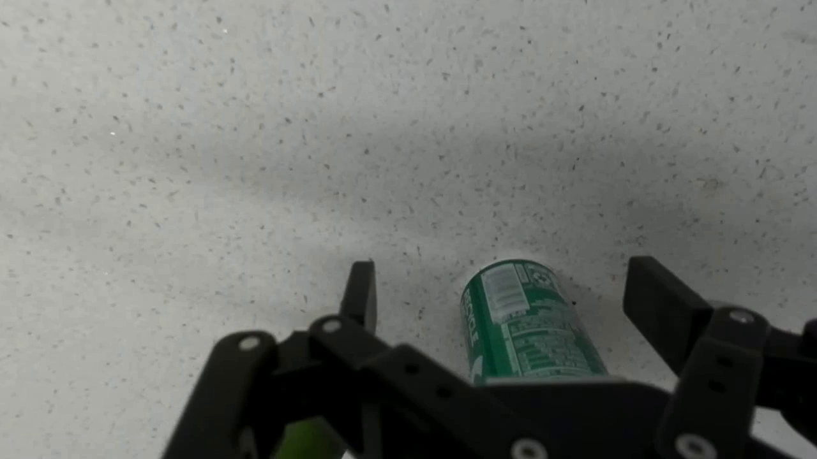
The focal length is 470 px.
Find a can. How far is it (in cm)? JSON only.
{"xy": [530, 325], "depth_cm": 19.9}
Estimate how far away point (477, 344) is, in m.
0.212
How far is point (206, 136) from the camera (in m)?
0.221
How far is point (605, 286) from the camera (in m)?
0.260
